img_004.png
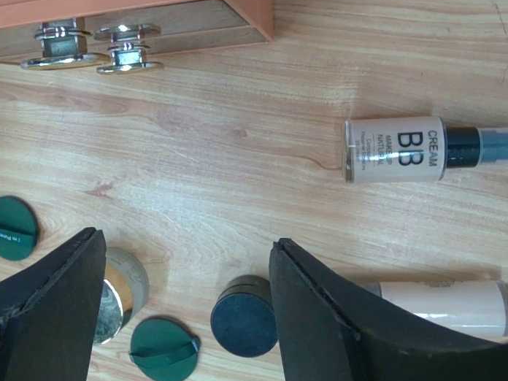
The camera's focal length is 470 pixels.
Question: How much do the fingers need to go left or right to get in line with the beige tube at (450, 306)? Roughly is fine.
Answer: Right 15 centimetres.

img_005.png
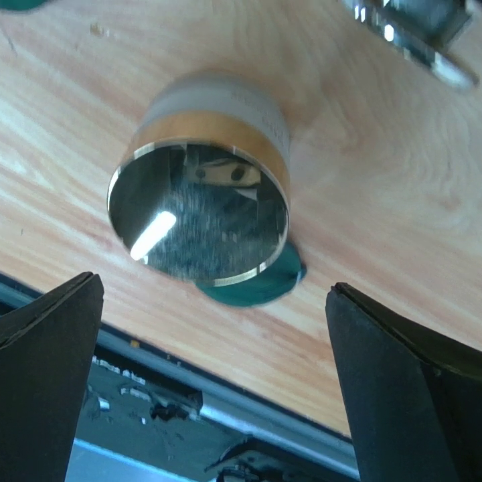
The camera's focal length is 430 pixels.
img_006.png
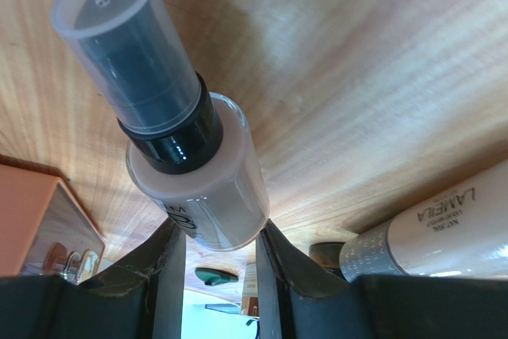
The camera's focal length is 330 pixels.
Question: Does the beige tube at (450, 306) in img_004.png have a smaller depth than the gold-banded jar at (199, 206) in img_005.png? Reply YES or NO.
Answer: NO.

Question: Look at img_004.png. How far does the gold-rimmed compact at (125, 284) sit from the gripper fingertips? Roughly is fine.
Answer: About 18 centimetres.

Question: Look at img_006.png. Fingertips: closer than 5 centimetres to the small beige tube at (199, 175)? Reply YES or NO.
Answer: NO.

